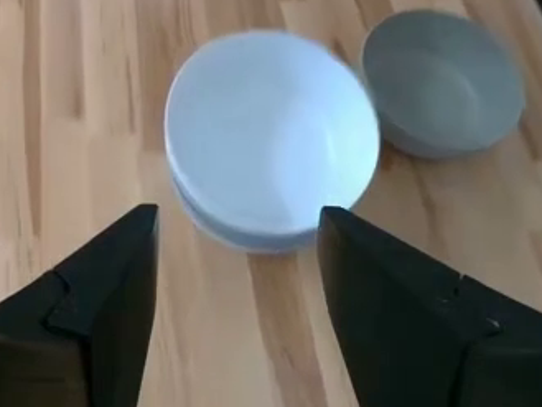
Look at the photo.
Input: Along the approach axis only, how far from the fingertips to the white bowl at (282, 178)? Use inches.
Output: 9.3 in.
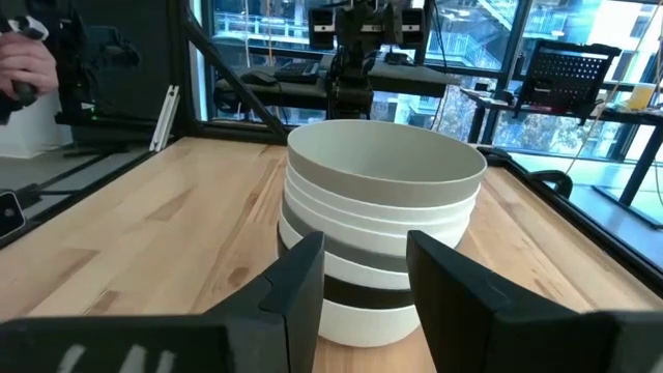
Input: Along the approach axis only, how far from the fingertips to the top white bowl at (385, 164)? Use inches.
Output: 9.0 in.
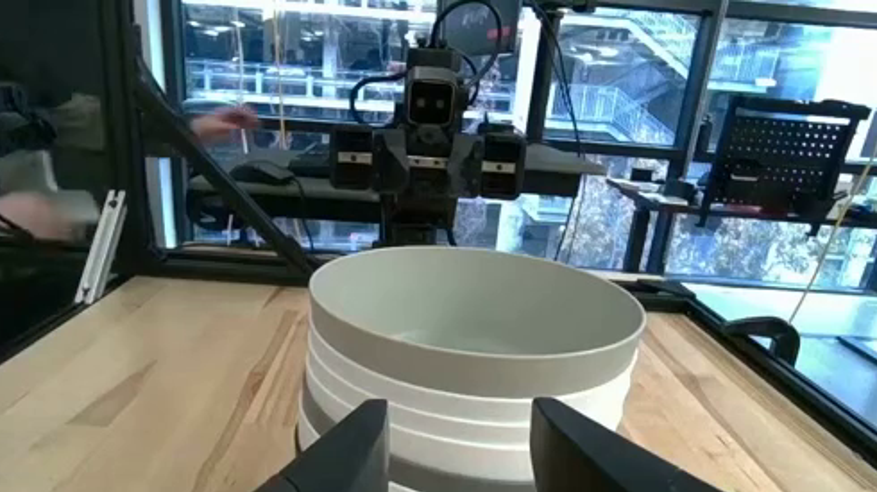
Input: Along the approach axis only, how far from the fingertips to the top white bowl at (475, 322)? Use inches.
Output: 8.9 in.
